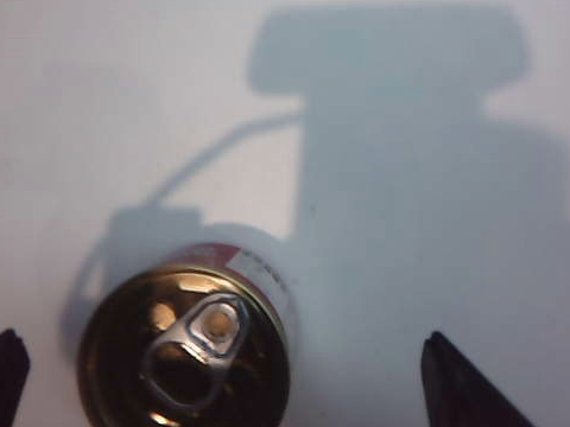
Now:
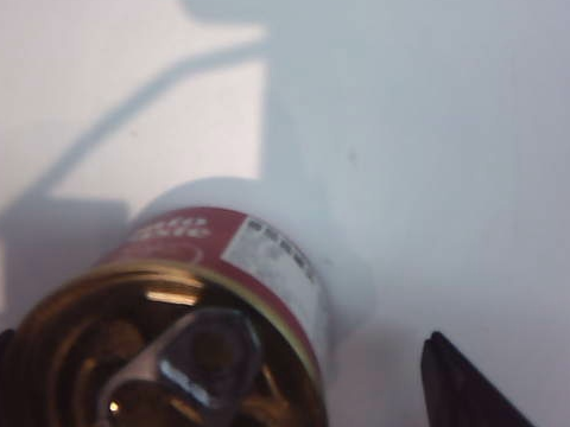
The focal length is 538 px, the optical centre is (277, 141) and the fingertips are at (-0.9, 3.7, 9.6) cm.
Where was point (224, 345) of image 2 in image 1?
[227, 318]
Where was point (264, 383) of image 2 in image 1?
[251, 347]
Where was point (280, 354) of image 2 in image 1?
[262, 324]
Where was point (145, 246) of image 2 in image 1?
[178, 258]
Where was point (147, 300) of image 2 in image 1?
[180, 290]
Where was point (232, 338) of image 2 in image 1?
[232, 314]
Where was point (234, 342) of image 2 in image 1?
[233, 316]
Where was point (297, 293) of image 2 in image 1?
[274, 293]
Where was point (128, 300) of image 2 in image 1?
[169, 290]
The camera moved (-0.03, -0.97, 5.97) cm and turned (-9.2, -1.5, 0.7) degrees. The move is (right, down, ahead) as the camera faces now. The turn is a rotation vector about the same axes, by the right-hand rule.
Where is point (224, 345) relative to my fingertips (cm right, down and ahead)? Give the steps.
Same point in image 1: (227, 318)
Lens distortion: small
With the camera's turn undone = (227, 318) rotated by (9.2, 1.5, -0.7) degrees = (244, 227)
Parallax in y = 227 - 345 = -118 px
Pixels from centre = 227 - 141 = 86 px
Depth = (focal length * move down - pixels from centre * move ahead) / parallax = (538 * (-0.97) - 86 * 5.97) / (-118) = (-521.86 - 513.42) / (-118) = -1035.28 / (-118) = 8.8 cm
Right of the camera = (x - centre x) * depth / focal length = (224 - 277) * 8.8 / 538 = -0.9 cm
Down from the camera = (y - centre y) * depth / focal length = (345 - 141) * 8.8 / 538 = 3.3 cm
Offset = (right, down, depth) - fingertips = (-0.9, 3.3, 8.8) - (-0.9, 3.7, 9.6) = (0.0, -0.4, -0.8) cm
Between the fingers? yes
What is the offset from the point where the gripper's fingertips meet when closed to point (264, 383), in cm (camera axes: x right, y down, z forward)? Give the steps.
Same point in image 1: (251, 347)
Lens distortion: small
With the camera's turn undone = (251, 347) rotated by (9.2, 1.5, -0.7) degrees = (268, 253)
Parallax in y = 253 - 383 = -130 px
Pixels from centre = 253 - 141 = 112 px
Depth = (focal length * move down - pixels from centre * move ahead) / parallax = (538 * (-0.97) - 112 * 5.97) / (-130) = (-521.86 - 668.64) / (-130) = -1190.5 / (-130) = 9.2 cm
Right of the camera = (x - centre x) * depth / focal length = (264 - 277) * 9.2 / 538 = -0.2 cm
Down from the camera = (y - centre y) * depth / focal length = (383 - 141) * 9.2 / 538 = 4.1 cm
Offset = (right, down, depth) - fingertips = (-0.2, 4.1, 9.2) - (-0.9, 3.7, 9.6) = (0.7, 0.4, -0.4) cm
Between the fingers? yes
